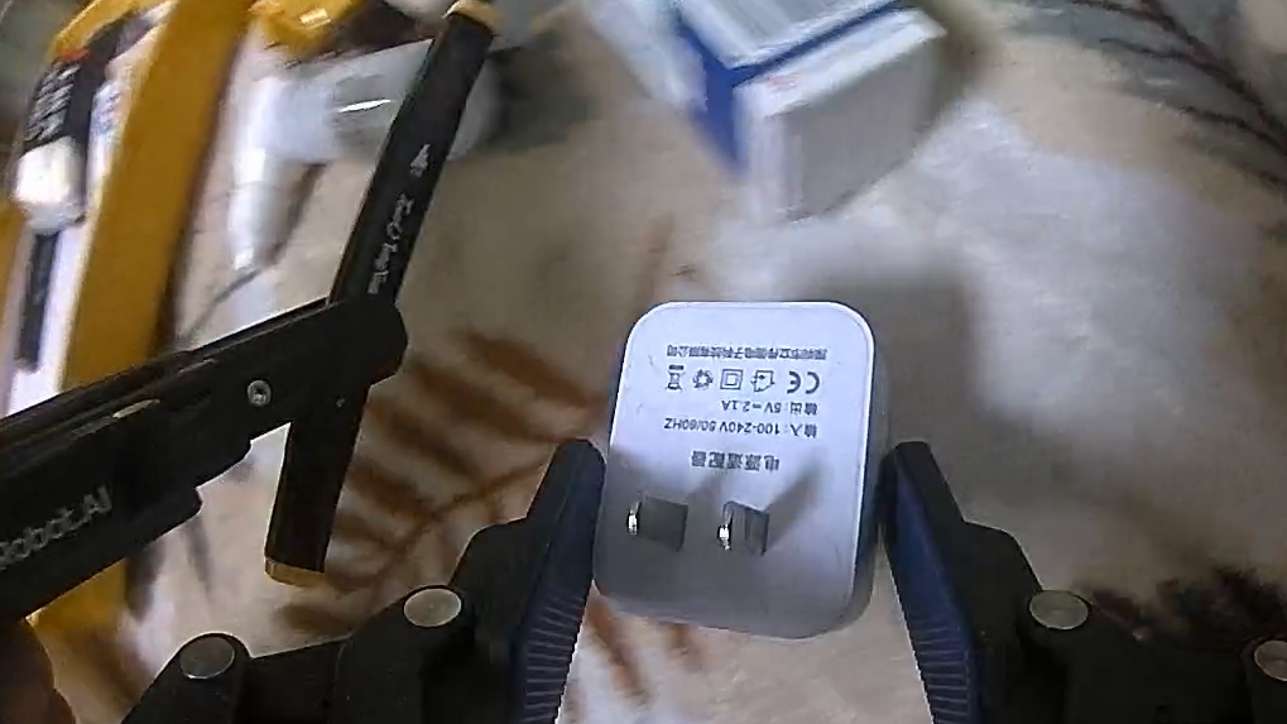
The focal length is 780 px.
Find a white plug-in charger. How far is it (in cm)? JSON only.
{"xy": [742, 415], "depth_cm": 11.2}
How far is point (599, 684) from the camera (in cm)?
15.3
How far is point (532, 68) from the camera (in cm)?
20.6
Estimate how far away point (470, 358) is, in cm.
18.9
